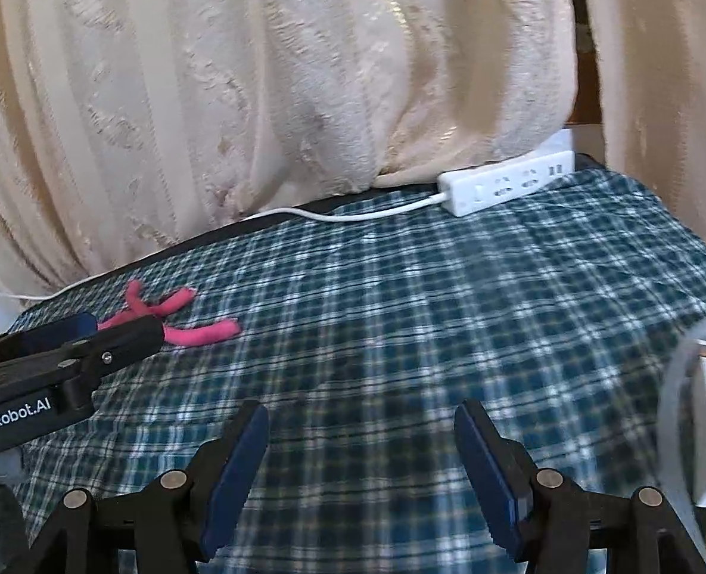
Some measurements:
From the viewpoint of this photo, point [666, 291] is 22 centimetres away.
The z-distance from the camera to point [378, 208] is 45 centimetres.
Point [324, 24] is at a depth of 30 centimetres.
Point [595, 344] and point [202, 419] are 29 centimetres apart.
